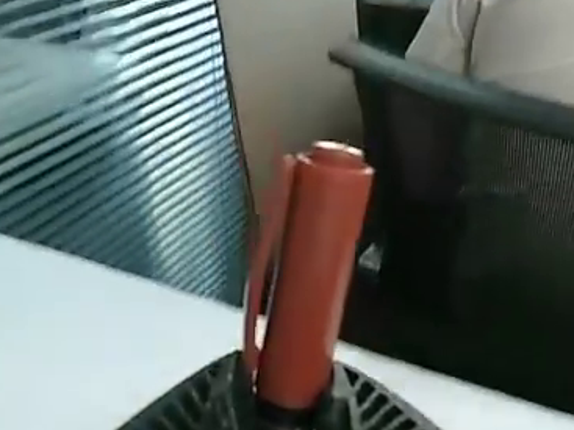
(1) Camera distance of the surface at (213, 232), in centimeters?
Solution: 122.4 centimeters or so.
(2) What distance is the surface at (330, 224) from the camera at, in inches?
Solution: Estimated at 5.1 inches.
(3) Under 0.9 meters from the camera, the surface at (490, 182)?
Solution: Yes
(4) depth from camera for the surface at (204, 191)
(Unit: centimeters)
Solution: Around 117.9 centimeters.
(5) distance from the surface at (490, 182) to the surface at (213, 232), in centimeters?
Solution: Close to 68.1 centimeters.
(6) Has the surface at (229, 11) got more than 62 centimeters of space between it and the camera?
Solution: Yes
